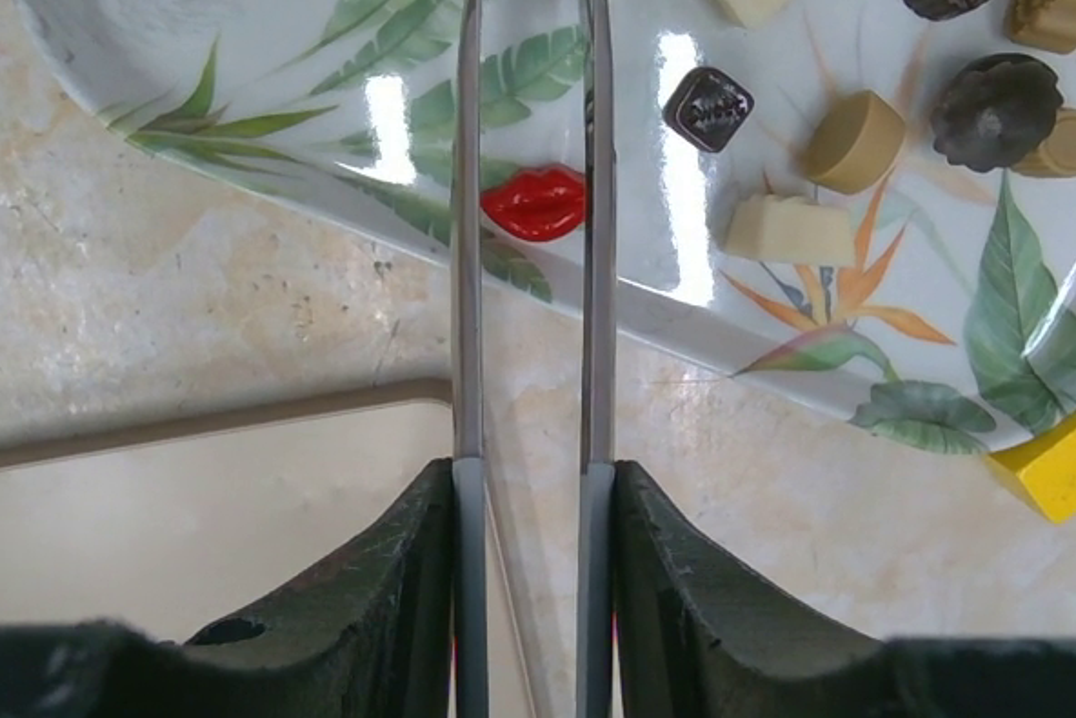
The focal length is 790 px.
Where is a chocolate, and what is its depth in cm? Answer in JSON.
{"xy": [1000, 100], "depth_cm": 19.0}
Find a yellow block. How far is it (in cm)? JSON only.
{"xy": [1066, 468], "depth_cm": 23.1}
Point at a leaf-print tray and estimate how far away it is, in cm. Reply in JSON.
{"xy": [246, 40], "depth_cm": 19.6}
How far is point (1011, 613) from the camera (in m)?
0.278
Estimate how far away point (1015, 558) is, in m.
0.271
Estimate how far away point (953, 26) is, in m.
0.206
